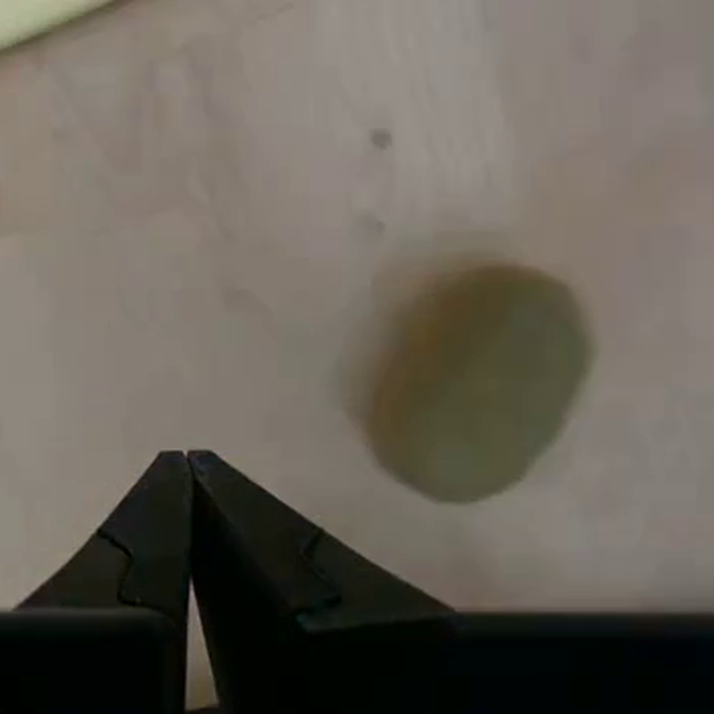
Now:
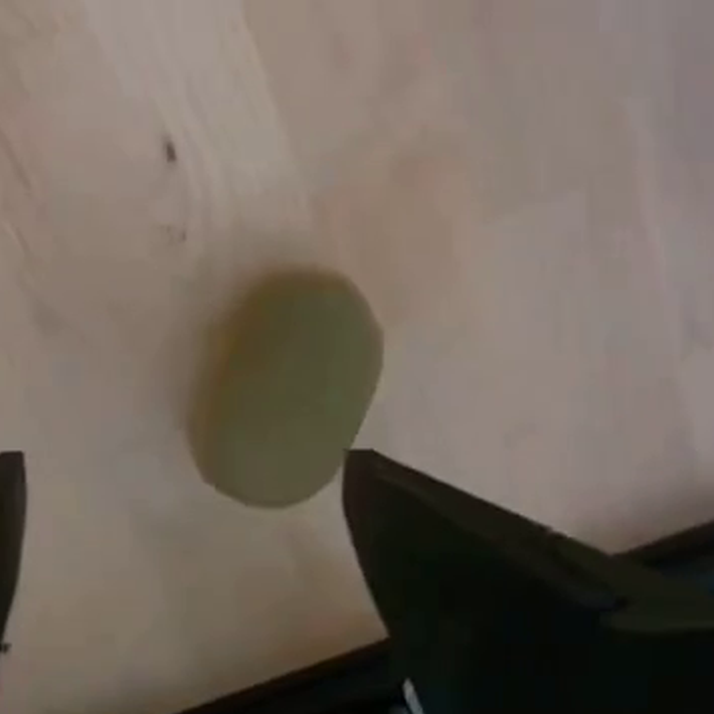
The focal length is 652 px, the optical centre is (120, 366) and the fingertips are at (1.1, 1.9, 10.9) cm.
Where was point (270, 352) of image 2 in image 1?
[465, 343]
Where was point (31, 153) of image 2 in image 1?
[240, 133]
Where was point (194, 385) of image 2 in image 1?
[374, 371]
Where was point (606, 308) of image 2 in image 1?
out of view
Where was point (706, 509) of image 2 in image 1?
out of view
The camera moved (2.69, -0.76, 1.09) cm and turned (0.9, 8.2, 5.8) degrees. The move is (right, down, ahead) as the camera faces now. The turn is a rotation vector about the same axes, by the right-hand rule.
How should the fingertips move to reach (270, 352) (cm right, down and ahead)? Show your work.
Same point in image 1: (465, 343)
Lens distortion: small
Without the rotation = (465, 343) rotated by (-0.9, -8.2, -5.8) degrees = (350, 326)
Parallax in x = 350 - 270 = 80 px
Pixels from centre = 350 - 120 = 230 px
Depth = (focal length · move right - pixels from centre · move ahead) / parallax = (652 · 2.69 - 230 · 1.09) / 80 = (1753.88 - 250.7) / 80 = 1503.18 / 80 = 18.8 cm
Right of the camera = (x - centre x) · depth / focal length = (270 - 120) · 18.8 / 652 = 4.3 cm
Down from the camera = (y - centre y) · depth / focal length = (352 - 366) · 18.8 / 652 = -0.4 cm
From the fingertips = (right, down, depth) - fingertips = (4.3, -0.4, 18.8) - (1.1, 1.9, 10.9) = (3.2, -2.3, 7.9) cm
Between the fingers? no
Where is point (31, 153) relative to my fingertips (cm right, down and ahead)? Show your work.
Same point in image 1: (240, 133)
Lens distortion: small
Without the rotation = (240, 133) rotated by (-0.9, -8.2, -5.8) degrees = (122, 141)
Parallax in x = 122 - 31 = 91 px
Pixels from centre = 122 - 120 = 2 px
Depth = (focal length · move right - pixels from centre · move ahead) / parallax = (652 · 2.69 - 2 · 1.09) / 91 = (1753.88 - 2.18) / 91 = 1751.7 / 91 = 19.2 cm
Right of the camera = (x - centre x) · depth / focal length = (31 - 120) · 19.2 / 652 = -2.6 cm
Down from the camera = (y - centre y) · depth / focal length = (153 - 366) · 19.2 / 652 = -6.3 cm
From the fingertips = (right, down, depth) - fingertips = (-2.6, -6.3, 19.2) - (1.1, 1.9, 10.9) = (-3.7, -8.2, 8.3) cm
Between the fingers? no
